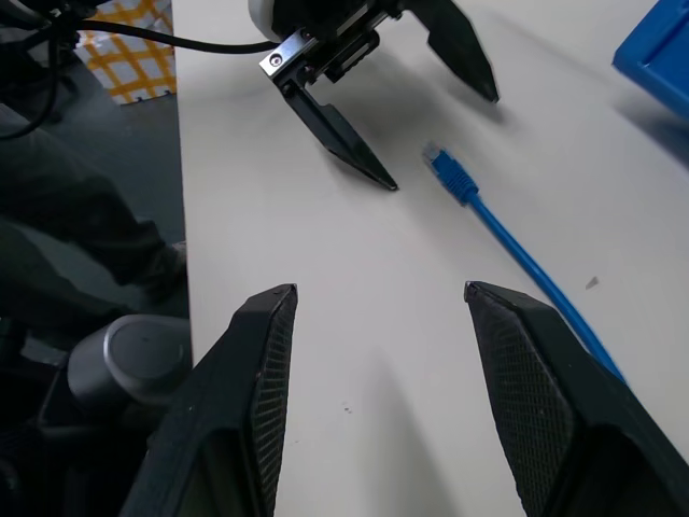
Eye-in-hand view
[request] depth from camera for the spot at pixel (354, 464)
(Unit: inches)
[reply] About 6.0 in
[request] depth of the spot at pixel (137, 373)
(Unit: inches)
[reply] About 14.0 in
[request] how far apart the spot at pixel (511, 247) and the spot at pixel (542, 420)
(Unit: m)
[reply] About 0.127 m
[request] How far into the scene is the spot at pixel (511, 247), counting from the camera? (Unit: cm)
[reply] About 18.1 cm
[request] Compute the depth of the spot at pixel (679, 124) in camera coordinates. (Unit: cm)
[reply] About 19.0 cm
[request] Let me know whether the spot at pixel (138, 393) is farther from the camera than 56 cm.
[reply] No
